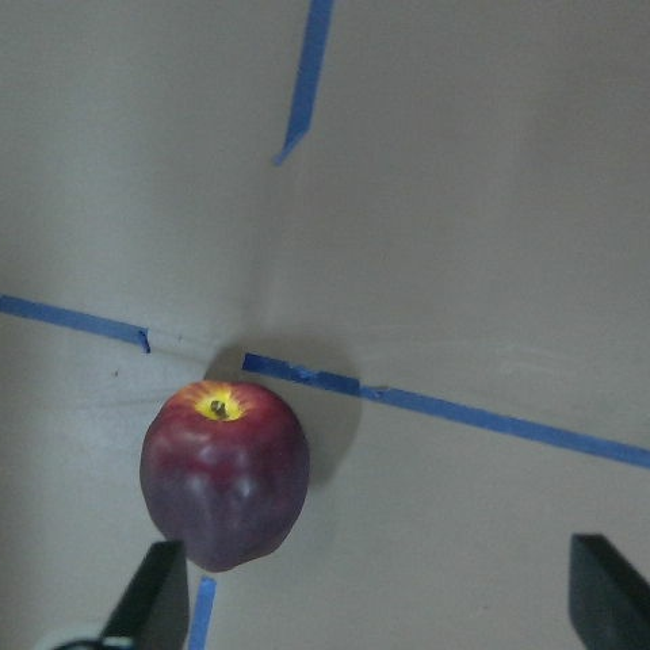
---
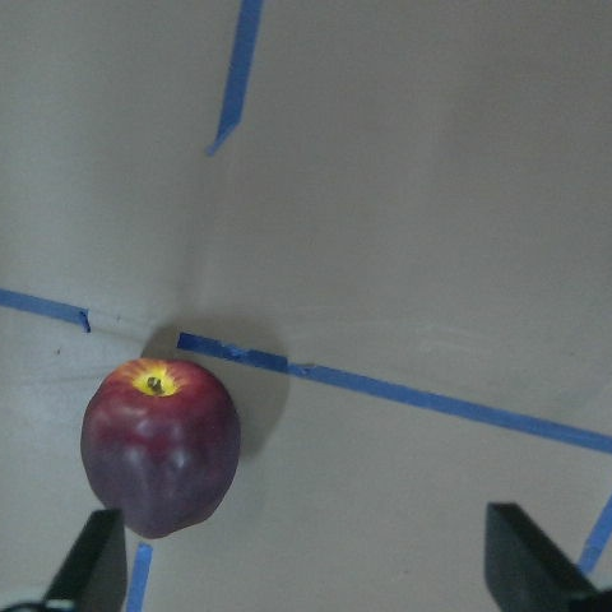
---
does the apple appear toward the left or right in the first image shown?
left
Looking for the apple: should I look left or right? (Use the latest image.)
left
